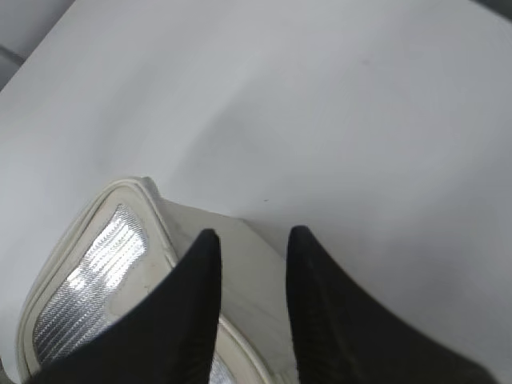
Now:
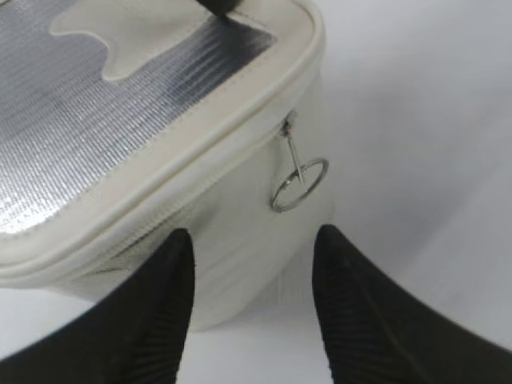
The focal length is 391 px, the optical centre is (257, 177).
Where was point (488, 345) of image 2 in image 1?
on the gripper
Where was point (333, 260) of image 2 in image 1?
on the gripper
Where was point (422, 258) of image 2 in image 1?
out of view
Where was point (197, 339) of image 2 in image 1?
out of view
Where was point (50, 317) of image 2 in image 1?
out of view
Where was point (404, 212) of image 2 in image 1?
out of view
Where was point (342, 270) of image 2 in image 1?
on the gripper
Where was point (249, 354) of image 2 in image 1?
out of view
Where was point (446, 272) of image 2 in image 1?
out of view
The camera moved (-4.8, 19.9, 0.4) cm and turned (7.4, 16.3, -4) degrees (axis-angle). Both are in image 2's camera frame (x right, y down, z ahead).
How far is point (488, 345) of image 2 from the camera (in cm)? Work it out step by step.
Match in image 1: it moves with the camera, so can't triangulate
Depth ≈ 6.4 cm
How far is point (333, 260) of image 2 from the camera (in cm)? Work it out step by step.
Match in image 1: it moves with the camera, so can't triangulate
Depth ≈ 9.6 cm
